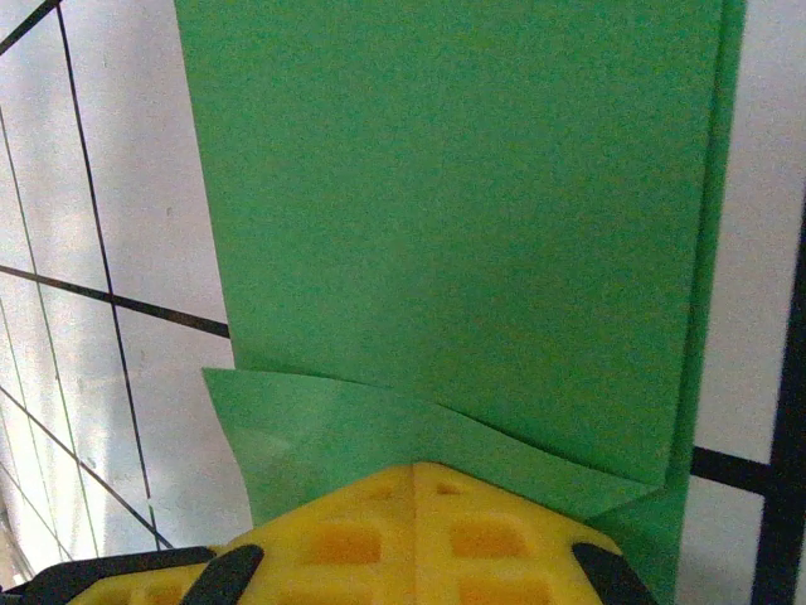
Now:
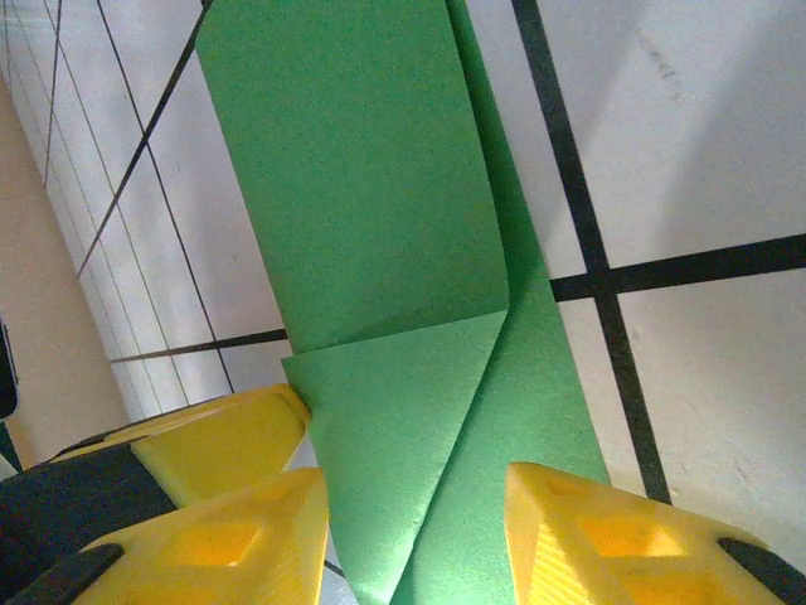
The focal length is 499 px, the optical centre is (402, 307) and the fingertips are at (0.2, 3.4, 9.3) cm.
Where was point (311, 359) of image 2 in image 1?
[265, 384]
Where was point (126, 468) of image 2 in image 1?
out of view
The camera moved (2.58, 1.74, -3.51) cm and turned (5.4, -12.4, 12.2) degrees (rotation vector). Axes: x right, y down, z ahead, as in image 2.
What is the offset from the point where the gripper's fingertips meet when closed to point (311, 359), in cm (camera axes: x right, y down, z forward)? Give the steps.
Same point in image 1: (265, 384)
Lens distortion: small
Without the rotation = (265, 384) rotated by (-5.4, 12.4, -12.2) degrees = (398, 445)
Shift in x = 398 - 311 = 87 px
Pixels from centre = 398 - 402 = -4 px
Depth = (focal length * move right - pixels from centre * move ahead) / shift = (499 * 2.58 - (-4) * (-3.51)) / 87 = (1287.42 - 14.04) / 87 = 1273.38 / 87 = 14.6 cm
Right of the camera = (x - centre x) * depth / focal length = (311 - 402) * 14.6 / 499 = -2.7 cm
Down from the camera = (y - centre y) * depth / focal length = (359 - 307) * 14.6 / 499 = 1.5 cm
From the fingertips = (right, down, depth) - fingertips = (-2.7, 1.5, 14.6) - (0.2, 3.4, 9.3) = (-2.9, -1.9, 5.3) cm
Is that point where the fingertips would close? no
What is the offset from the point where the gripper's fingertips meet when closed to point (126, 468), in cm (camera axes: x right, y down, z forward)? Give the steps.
Same point in image 1: out of view, so can't triangulate
Depth by eye: about 11.4 cm
Right of the camera = (x - centre x) * depth / focal length = (126 - 402) * 11.4 / 499 = -6.3 cm
Down from the camera = (y - centre y) * depth / focal length = (468 - 307) * 11.4 / 499 = 3.7 cm
From the fingertips = (right, down, depth) - fingertips = (-6.3, 3.7, 11.4) - (0.2, 3.4, 9.3) = (-6.5, 0.3, 2.1) cm
Is that point where the fingertips would close? no
